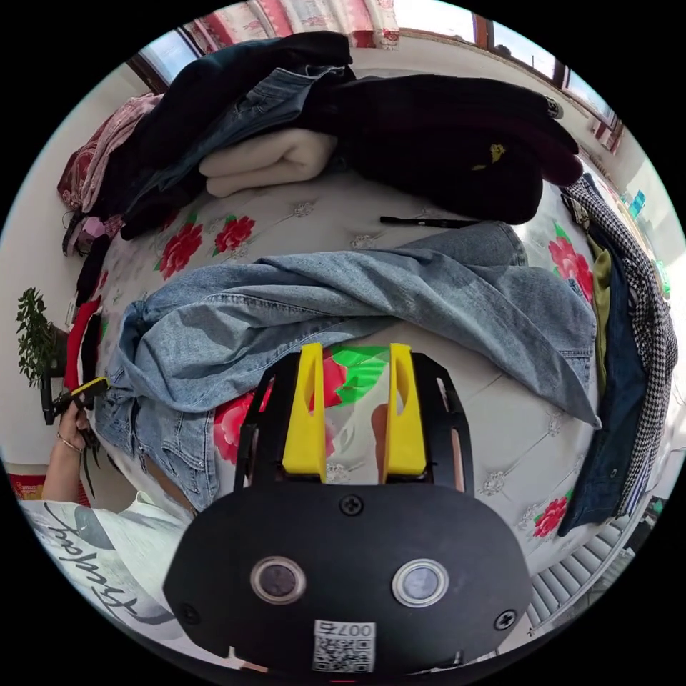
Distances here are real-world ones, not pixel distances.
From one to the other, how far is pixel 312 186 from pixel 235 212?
0.456 feet

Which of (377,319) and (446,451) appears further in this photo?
(377,319)

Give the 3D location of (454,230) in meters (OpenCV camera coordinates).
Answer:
(0.130, -0.140, 0.192)

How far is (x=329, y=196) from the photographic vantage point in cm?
23.7

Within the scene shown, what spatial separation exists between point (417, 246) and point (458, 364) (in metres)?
0.134

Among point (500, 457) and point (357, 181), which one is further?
point (357, 181)

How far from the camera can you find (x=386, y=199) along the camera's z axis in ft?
0.729

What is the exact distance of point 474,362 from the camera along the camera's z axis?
0.579 feet

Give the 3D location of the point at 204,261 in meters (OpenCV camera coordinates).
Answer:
(-0.224, -0.139, 0.255)

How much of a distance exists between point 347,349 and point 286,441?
136 millimetres

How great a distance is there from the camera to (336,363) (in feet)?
0.644

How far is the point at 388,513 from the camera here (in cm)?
4.1

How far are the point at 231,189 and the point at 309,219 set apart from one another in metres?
0.190

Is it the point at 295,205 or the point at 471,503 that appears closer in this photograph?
the point at 471,503

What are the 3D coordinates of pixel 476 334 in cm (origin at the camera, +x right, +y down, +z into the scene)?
(12.2, -1.4, 16.1)

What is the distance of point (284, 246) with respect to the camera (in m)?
0.232

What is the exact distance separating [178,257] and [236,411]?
312 millimetres

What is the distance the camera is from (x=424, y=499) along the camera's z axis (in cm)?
4.3

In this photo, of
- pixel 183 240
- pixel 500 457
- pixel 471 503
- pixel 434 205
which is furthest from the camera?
pixel 183 240

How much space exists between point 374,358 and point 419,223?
17.4cm

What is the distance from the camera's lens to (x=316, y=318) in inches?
7.54

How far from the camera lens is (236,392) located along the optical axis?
20.0cm

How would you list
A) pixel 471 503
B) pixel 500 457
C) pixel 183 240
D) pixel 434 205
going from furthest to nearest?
pixel 183 240
pixel 434 205
pixel 500 457
pixel 471 503
